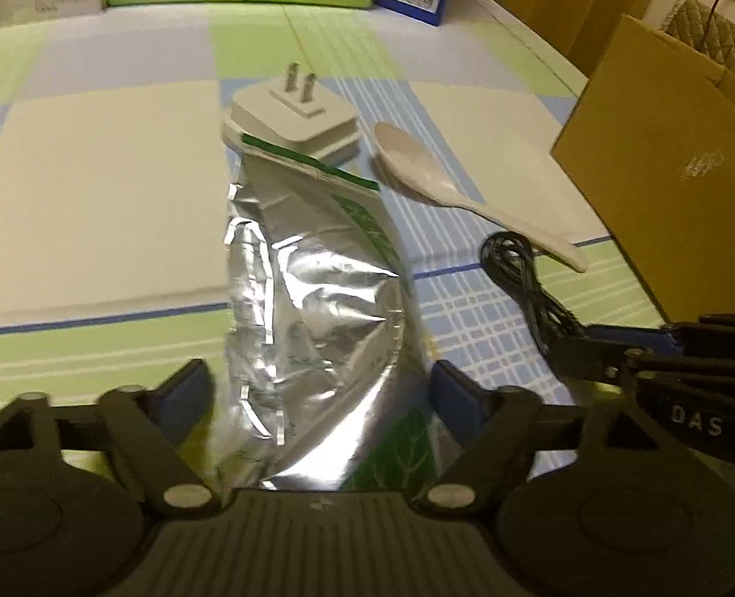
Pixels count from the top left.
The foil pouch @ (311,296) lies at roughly 5.5 inches from the camera.
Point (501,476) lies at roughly 2.8 inches from the camera.
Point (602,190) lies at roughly 11.3 inches from the camera.
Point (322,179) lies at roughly 7.1 inches from the camera.
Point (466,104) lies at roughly 13.0 inches from the camera.
